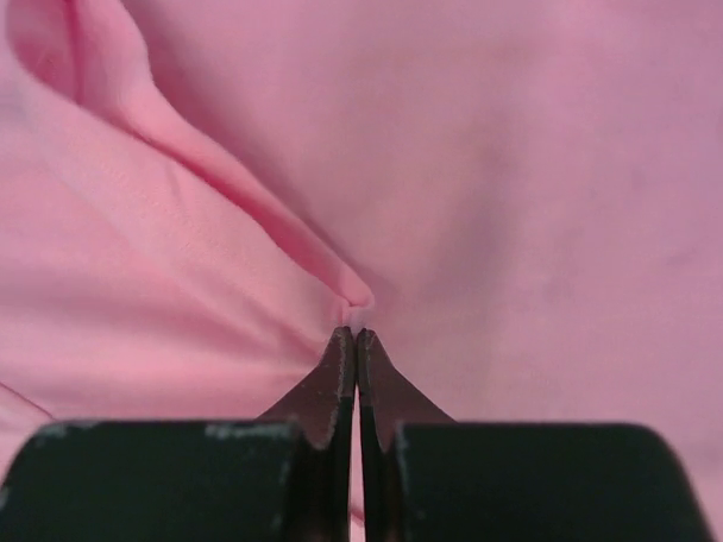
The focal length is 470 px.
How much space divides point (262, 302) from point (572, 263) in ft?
0.346

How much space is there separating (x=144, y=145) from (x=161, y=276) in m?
0.047

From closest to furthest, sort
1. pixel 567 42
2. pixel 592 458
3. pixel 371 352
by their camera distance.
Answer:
pixel 592 458
pixel 371 352
pixel 567 42

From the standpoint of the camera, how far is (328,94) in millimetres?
156

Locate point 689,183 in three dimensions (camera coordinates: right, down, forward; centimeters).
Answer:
(10.2, -2.7, 14.3)

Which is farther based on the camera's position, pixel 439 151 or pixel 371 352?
pixel 439 151

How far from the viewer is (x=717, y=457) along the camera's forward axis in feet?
0.495

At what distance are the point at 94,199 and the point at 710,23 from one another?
207 millimetres

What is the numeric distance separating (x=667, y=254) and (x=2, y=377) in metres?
0.249

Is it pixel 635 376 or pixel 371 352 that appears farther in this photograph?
pixel 635 376

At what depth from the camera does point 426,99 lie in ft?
0.497

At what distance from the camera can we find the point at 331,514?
0.194 ft

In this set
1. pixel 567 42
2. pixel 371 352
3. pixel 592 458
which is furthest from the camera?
pixel 567 42

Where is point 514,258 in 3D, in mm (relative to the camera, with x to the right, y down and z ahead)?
(50, -4, 153)

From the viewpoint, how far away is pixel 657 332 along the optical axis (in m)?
0.149

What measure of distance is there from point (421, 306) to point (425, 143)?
0.054 m

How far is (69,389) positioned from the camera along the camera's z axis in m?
0.182

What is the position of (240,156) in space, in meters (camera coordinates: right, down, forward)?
(-0.042, -0.040, 0.163)

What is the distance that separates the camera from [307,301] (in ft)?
0.533

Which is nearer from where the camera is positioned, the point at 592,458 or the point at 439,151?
the point at 592,458

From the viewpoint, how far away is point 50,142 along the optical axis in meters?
0.164

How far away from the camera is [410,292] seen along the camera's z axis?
159mm

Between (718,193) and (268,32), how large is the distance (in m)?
0.153
